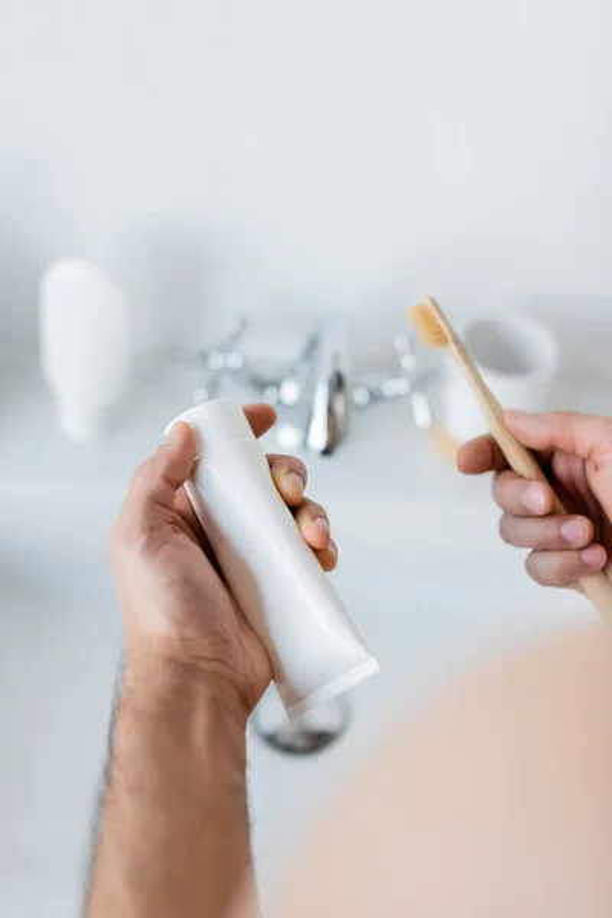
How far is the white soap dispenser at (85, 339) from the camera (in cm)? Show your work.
Opposite edges: (82, 259), (82, 441)
Actual span ≈ 13.5 cm
Apparent span = 441 - 259 = 182 px
Focal length ≈ 880 px
Distance from the camera = focal length × actual span / apparent span = 880 × 13.5 / 182 = 65.3 cm
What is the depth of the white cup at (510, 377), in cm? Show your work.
Opposite edges: (482, 315), (482, 435)
Actual span ≈ 9.3 cm
Apparent span = 435 - 315 = 120 px
Distance from the camera = focal length × actual span / apparent span = 880 × 9.3 / 120 = 68.2 cm
